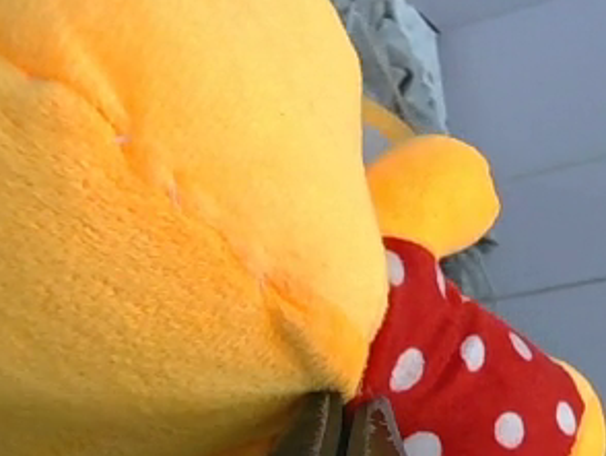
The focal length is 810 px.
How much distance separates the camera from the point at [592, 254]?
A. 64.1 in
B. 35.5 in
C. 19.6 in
B
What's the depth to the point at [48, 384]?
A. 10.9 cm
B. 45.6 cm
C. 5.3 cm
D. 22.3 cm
A
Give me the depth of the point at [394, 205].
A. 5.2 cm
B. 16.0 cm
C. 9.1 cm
B
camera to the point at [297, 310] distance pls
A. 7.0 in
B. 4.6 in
B
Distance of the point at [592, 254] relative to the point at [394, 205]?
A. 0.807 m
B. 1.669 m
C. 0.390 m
A
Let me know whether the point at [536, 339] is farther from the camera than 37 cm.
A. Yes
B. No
A
